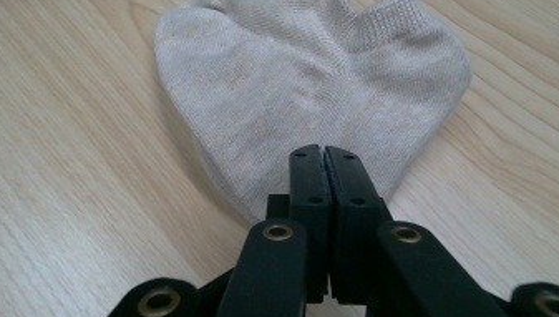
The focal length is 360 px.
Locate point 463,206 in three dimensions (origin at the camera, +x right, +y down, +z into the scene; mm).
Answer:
(60, 16, 116)

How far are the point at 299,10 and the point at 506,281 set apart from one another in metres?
0.104

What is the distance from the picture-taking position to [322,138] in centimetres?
10.0

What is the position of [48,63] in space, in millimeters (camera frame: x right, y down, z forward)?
(-83, -34, 132)

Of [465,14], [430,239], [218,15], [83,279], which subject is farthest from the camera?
[465,14]

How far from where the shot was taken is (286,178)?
3.78 inches

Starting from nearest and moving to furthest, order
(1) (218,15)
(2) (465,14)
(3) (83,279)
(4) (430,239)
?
1. (4) (430,239)
2. (3) (83,279)
3. (1) (218,15)
4. (2) (465,14)

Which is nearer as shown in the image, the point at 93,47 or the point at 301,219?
the point at 301,219

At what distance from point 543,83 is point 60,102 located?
183mm

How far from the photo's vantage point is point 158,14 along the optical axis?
14.7 centimetres

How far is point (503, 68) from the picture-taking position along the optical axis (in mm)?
144

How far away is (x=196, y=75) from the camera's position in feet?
0.366

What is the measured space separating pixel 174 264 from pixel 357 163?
0.194 feet

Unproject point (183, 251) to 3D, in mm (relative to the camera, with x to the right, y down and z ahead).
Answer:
(-28, 27, 105)

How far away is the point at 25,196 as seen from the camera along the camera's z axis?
0.110m

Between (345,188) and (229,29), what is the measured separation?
0.070 metres

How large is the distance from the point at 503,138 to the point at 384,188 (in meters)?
0.062

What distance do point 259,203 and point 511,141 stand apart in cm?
9.8

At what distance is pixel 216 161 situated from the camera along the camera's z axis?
100 millimetres

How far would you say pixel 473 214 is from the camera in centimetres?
11.4

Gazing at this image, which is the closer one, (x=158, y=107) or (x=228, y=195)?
(x=228, y=195)

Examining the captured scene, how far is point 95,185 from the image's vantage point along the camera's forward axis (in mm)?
113

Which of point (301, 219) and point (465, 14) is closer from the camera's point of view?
point (301, 219)
